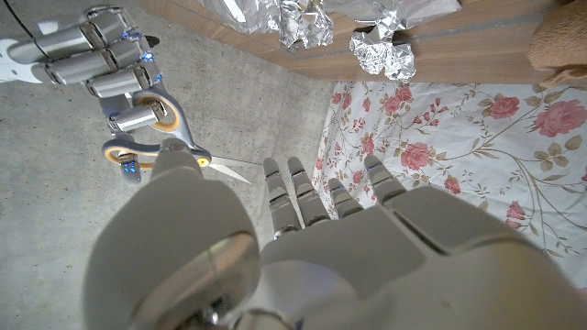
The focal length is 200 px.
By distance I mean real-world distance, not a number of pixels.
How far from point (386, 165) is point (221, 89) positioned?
703 millimetres

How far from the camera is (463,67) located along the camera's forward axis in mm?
434

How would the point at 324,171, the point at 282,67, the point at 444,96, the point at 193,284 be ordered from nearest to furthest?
the point at 193,284
the point at 444,96
the point at 282,67
the point at 324,171

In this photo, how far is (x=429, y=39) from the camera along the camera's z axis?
365mm

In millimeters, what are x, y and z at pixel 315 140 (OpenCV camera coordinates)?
(147, -151, 1147)

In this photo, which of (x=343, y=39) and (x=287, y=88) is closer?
(x=343, y=39)

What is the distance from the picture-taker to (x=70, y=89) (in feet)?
2.157

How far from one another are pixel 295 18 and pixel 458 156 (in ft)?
1.783

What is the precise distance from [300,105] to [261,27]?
29.71 inches

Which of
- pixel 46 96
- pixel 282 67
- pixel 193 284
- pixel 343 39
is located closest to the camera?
pixel 193 284

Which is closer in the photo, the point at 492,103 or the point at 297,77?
the point at 492,103

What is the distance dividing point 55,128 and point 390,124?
1.127 meters

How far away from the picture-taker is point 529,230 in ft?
1.391

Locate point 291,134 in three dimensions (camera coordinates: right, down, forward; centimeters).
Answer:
(1.2, -17.1, 106.7)

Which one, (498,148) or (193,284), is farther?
(498,148)

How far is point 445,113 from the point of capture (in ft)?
1.866

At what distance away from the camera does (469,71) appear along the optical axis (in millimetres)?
446

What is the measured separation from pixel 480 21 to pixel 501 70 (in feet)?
0.638

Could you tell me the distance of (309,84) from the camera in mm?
1022

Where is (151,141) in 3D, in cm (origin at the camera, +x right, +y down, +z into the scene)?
(-54.0, -10.2, 80.4)

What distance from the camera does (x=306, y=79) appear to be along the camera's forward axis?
100.8 cm

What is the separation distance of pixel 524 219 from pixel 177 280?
655mm

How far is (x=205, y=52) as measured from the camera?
0.786 meters
